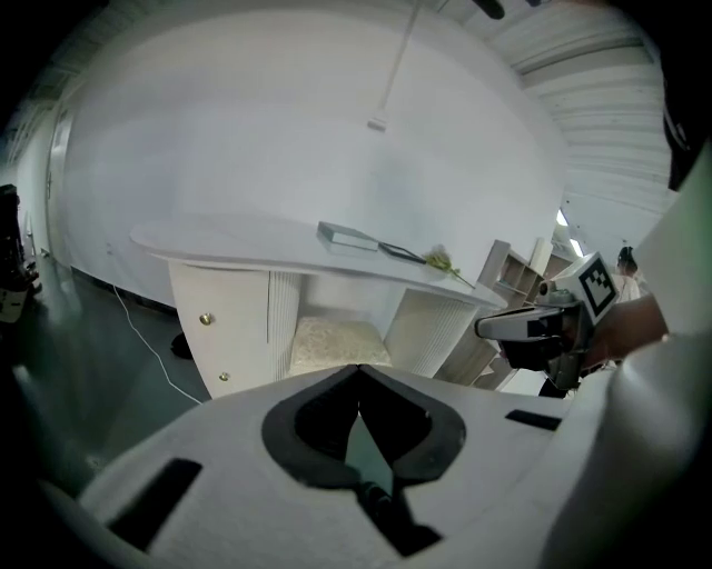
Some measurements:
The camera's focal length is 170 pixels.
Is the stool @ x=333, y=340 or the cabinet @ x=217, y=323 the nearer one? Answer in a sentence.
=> The nearer to the camera, of the stool @ x=333, y=340 and the cabinet @ x=217, y=323, is the cabinet.
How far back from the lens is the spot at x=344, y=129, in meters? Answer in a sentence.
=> From the viewpoint of this photo, the spot at x=344, y=129 is 0.623 m away.
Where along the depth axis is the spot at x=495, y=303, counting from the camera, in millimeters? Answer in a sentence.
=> Measured from the camera, the spot at x=495, y=303 is 409 mm away.
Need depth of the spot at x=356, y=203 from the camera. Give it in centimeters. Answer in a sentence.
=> Measured from the camera, the spot at x=356, y=203 is 77.1 cm away.
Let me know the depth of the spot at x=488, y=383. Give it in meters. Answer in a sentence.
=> The camera sees the spot at x=488, y=383 at a depth of 1.289 m.
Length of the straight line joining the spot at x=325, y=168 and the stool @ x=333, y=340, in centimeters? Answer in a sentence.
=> Between the spot at x=325, y=168 and the stool @ x=333, y=340, the distance is 75.5 cm.
